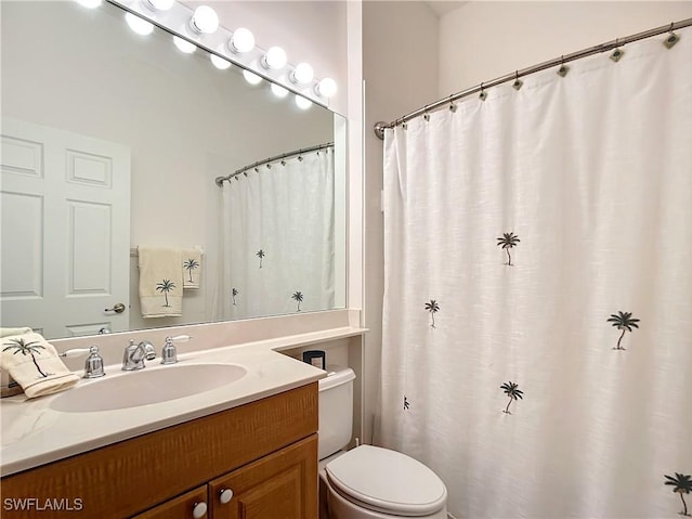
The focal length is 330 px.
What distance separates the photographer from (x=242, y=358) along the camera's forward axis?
1077mm

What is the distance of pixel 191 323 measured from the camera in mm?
1162

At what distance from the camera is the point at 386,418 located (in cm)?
162

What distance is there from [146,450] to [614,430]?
131 centimetres

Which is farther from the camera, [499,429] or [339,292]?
[339,292]

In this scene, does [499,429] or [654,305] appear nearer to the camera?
[654,305]

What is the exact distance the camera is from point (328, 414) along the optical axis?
1316mm

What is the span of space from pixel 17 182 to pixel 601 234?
172 cm

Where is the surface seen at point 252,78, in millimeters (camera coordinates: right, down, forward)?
(-399, -776, 1414)

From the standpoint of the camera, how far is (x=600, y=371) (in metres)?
1.07

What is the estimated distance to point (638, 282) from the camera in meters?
1.01

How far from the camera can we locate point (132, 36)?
3.59 ft

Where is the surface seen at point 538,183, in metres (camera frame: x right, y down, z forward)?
(0.69, -0.27, 1.18)

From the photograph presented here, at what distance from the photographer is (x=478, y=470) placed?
4.36 ft

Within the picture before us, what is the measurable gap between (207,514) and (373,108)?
1.71 meters

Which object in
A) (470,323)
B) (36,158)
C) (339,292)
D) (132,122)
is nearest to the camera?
(36,158)

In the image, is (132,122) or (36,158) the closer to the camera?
(36,158)

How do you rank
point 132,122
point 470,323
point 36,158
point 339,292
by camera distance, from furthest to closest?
point 339,292, point 470,323, point 132,122, point 36,158

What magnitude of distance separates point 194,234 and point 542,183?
50.2 inches

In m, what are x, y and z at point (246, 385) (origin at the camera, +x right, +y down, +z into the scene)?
(-0.25, 0.32, 0.83)

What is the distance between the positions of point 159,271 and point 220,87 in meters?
0.76

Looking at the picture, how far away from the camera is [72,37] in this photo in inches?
38.6

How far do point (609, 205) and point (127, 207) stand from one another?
5.09ft
